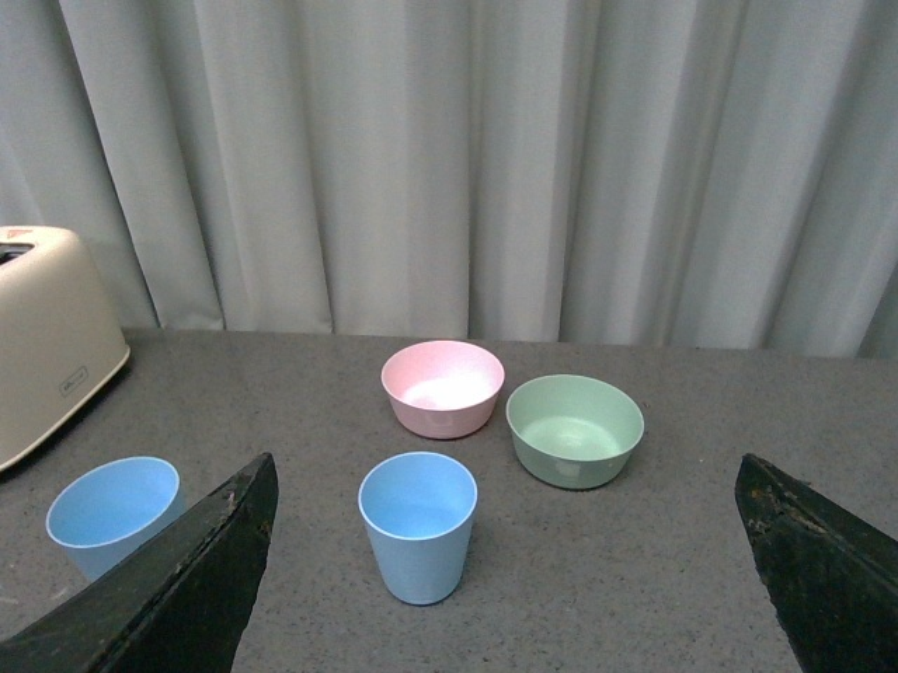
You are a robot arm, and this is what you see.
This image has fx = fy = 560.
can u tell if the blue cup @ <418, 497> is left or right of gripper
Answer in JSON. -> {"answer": "left"}
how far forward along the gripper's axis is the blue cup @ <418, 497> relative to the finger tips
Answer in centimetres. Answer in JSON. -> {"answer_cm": 22.4}
